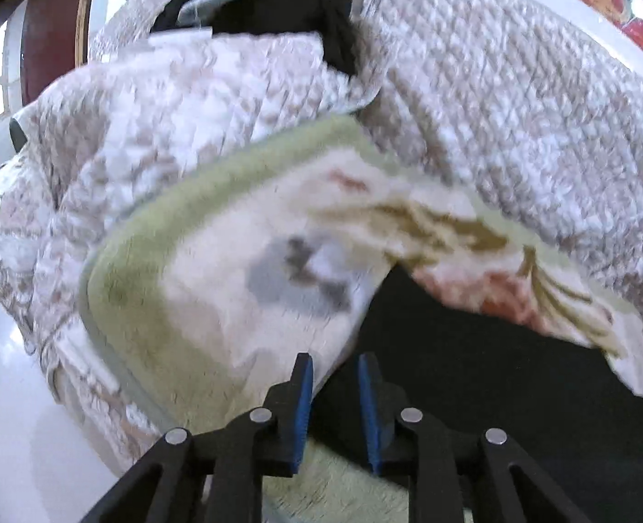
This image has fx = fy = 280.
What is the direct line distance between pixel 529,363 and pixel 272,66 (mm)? 419 mm
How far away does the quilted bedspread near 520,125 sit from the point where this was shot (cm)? 36.0 cm
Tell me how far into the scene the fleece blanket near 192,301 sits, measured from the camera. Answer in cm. 17.8 cm
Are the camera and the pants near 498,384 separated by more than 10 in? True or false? false
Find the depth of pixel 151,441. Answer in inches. 4.6 in
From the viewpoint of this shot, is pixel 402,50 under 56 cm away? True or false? true
